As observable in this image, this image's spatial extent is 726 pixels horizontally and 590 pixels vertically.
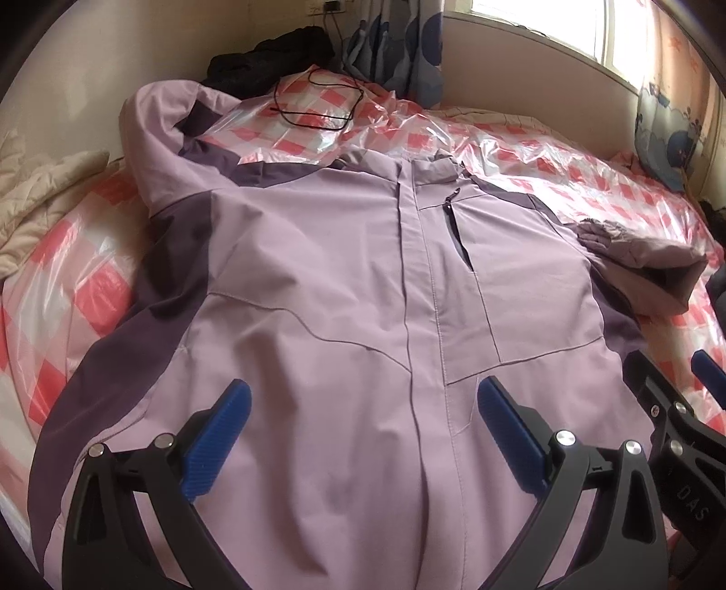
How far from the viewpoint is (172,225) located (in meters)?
0.19

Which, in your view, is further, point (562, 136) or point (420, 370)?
point (562, 136)

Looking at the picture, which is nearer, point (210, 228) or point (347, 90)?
point (210, 228)

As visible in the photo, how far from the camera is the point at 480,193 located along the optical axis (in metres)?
0.43

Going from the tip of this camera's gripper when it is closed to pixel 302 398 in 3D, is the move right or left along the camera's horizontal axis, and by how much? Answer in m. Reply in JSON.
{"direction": "left", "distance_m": 0.031}

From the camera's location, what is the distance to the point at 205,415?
77mm

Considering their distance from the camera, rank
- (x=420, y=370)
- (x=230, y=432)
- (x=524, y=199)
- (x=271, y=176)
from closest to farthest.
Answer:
(x=230, y=432), (x=420, y=370), (x=271, y=176), (x=524, y=199)

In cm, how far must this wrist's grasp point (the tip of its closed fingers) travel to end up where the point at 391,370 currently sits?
3.9

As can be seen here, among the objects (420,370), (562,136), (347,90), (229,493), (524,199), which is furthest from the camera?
(562,136)

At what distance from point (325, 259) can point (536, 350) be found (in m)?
0.20

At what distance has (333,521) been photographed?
10.1 cm

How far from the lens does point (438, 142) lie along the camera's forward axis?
1.825ft

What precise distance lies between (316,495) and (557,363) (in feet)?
0.63

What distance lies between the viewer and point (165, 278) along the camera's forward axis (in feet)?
0.61

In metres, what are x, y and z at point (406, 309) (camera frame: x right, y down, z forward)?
(0.035, 0.005, 0.223)

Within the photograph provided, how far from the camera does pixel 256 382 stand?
14.7 cm

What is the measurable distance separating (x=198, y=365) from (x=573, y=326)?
0.31 meters

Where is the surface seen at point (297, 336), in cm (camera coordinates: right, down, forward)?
(-3.9, 1.9, 16.3)

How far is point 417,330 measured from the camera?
20.4cm

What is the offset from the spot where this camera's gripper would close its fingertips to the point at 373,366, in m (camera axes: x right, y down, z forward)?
(0.006, 0.003, 0.032)

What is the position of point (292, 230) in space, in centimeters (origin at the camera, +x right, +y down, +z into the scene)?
(-6.3, -6.5, 23.8)

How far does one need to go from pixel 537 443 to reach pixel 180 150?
427 millimetres

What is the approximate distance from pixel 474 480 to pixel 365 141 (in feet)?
1.81

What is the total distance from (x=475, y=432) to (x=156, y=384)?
20.7 centimetres

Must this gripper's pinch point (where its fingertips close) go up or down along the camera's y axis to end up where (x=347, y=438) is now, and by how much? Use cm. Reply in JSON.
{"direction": "down", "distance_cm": 3.3}

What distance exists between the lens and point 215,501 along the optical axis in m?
0.10

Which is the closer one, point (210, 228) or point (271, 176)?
point (210, 228)
